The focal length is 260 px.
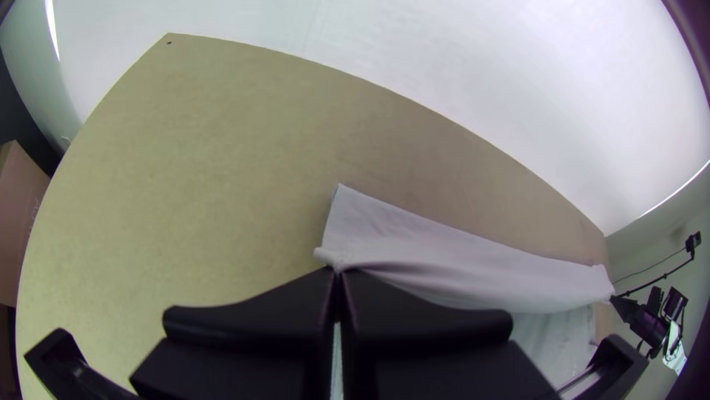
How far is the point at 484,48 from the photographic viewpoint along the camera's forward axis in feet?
0.791

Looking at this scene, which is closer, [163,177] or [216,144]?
[163,177]

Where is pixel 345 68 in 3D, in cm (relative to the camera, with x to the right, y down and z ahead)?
(0.8, -17.8, 30.6)

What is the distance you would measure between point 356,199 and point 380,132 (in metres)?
0.090

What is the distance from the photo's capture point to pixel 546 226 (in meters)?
0.324

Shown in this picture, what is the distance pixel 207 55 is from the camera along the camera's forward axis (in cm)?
23.8

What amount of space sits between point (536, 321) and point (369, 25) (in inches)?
17.08

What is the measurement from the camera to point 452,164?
28.6 centimetres

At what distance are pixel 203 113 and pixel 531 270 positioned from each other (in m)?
0.431

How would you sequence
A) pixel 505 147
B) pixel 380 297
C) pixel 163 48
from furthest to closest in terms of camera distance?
pixel 505 147
pixel 163 48
pixel 380 297

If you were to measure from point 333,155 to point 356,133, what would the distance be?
0.133 ft

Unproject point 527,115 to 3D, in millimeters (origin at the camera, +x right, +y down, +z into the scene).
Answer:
(301, -139, 308)

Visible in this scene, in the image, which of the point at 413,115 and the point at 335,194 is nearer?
the point at 335,194

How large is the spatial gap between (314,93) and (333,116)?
0.037m

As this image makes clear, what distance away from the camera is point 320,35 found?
0.879ft

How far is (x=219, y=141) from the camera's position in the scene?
0.656ft

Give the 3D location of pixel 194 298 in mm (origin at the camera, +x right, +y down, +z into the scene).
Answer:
(-99, 65, 146)

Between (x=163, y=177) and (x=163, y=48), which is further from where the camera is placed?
(x=163, y=48)

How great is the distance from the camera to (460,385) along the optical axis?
0.029 metres

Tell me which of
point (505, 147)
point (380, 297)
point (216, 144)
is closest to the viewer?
point (380, 297)

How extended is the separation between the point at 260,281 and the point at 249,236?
33 millimetres

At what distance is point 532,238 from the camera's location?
294mm

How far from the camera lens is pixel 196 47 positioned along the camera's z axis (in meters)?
0.240
